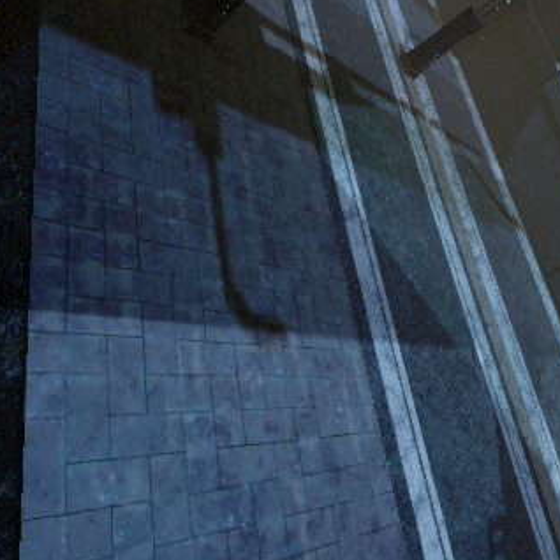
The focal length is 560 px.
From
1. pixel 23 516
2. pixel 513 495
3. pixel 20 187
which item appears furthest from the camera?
pixel 513 495

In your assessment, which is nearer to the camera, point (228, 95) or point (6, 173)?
point (6, 173)

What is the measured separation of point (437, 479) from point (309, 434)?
2835mm

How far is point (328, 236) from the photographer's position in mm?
9772

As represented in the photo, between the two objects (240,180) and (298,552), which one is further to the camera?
(240,180)

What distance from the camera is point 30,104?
276 inches

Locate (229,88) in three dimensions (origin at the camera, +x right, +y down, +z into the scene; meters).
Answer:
(-0.81, -3.28, 9.54)

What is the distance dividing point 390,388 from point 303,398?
1999 mm

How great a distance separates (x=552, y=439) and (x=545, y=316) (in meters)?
4.03

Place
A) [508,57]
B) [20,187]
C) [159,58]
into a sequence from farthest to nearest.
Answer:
[508,57] → [159,58] → [20,187]

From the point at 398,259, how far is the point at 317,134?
2961 millimetres

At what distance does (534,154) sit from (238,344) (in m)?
14.0

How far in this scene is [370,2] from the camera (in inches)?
626

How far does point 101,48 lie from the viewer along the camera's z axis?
7938mm

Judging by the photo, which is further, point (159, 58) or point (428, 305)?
point (428, 305)

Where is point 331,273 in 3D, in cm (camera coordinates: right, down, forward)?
(91, -13, 943)

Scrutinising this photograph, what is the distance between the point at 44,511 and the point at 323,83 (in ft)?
31.0

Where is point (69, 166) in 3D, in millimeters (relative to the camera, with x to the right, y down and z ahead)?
(-2402, -1361, 6882)

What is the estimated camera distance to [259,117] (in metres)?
9.80

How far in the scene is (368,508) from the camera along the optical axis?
7933mm

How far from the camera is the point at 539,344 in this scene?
1422cm

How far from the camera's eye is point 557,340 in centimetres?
1517

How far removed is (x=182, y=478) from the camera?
250 inches
